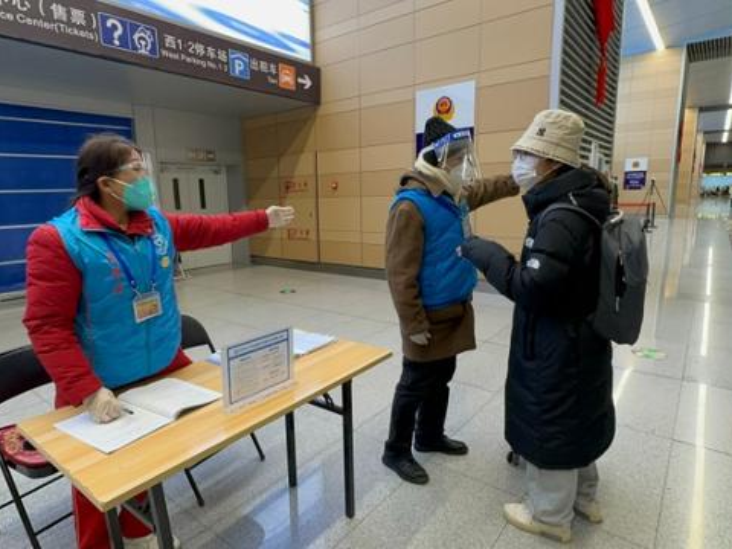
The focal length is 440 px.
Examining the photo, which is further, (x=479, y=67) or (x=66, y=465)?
(x=479, y=67)

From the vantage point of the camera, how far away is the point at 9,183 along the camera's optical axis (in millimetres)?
5163

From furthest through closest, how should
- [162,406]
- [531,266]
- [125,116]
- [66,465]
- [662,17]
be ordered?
1. [662,17]
2. [125,116]
3. [531,266]
4. [162,406]
5. [66,465]

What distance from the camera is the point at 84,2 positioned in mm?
3945

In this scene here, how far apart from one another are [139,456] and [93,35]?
455 cm

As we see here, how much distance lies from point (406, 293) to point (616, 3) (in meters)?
6.79

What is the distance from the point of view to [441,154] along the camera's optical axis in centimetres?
178

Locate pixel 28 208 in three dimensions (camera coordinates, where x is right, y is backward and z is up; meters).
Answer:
(-4.31, -5.37, 0.85)

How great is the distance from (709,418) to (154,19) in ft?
18.8

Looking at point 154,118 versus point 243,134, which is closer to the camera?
point 154,118

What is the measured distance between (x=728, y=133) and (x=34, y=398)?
3667 cm

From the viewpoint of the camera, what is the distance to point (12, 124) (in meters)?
5.12

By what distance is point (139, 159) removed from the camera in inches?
52.3

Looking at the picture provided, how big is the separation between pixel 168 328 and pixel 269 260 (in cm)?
670

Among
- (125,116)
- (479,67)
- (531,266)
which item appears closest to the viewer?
(531,266)

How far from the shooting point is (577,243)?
135cm

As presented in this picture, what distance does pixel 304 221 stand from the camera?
289 inches

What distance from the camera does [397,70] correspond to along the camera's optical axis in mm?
5885

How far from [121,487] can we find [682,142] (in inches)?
807

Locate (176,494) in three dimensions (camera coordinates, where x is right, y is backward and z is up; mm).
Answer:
(-834, -1887, -964)

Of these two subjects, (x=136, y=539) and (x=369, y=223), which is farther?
(x=369, y=223)

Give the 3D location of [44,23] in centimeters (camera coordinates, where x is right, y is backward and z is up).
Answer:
(-281, -370, 219)

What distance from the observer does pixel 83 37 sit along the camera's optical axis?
3952mm
